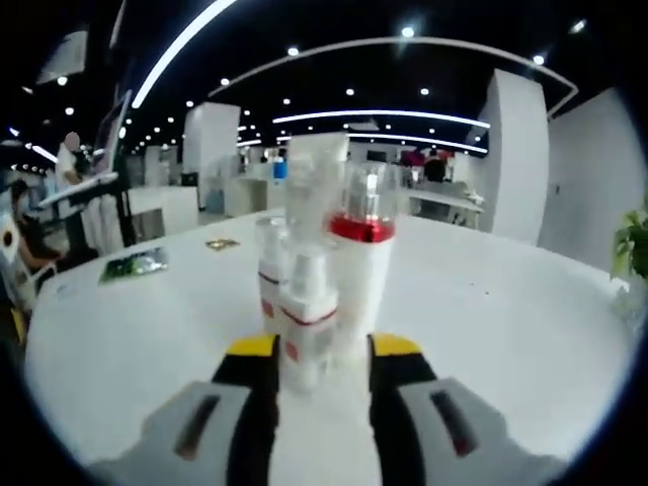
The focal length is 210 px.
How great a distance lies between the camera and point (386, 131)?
5.004 metres

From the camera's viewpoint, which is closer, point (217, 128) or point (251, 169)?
point (251, 169)

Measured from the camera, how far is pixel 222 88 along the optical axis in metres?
2.961

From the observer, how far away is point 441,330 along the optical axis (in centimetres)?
20.2

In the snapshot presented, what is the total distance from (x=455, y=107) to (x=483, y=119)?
69.0 centimetres

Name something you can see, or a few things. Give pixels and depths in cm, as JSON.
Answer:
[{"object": "white bottles", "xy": [309, 324], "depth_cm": 10.2}]

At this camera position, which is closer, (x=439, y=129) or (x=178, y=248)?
(x=178, y=248)

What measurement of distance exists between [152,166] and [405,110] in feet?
19.829

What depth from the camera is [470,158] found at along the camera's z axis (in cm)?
434.4

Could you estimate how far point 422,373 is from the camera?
0.064 m

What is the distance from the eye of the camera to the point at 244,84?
3167 mm

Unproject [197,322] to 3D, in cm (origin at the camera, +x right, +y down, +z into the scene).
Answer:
(-14.1, 9.1, 19.5)

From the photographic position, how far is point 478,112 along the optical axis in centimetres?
282.9

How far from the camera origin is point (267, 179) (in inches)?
115.23

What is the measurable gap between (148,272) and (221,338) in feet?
0.747

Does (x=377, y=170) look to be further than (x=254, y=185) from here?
No

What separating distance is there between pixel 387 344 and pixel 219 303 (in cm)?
21.9

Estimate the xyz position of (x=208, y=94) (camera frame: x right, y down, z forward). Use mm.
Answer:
(-2441, -3095, 3163)
